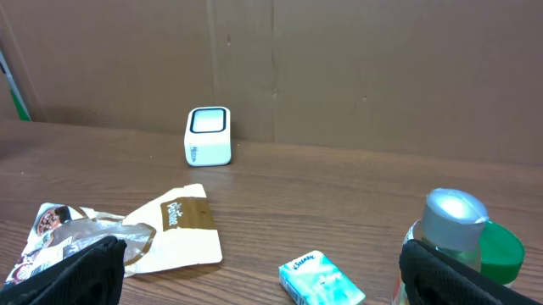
Give me the range from the camera to point 530,164. [centimetres] Just the number.
52.4
What's the depth of point 266,44 in this frame? [centimetres] Just the number.
57.2
Ranking point 248,132 and point 332,19 by distance from the camera, which comes out farther?
point 248,132
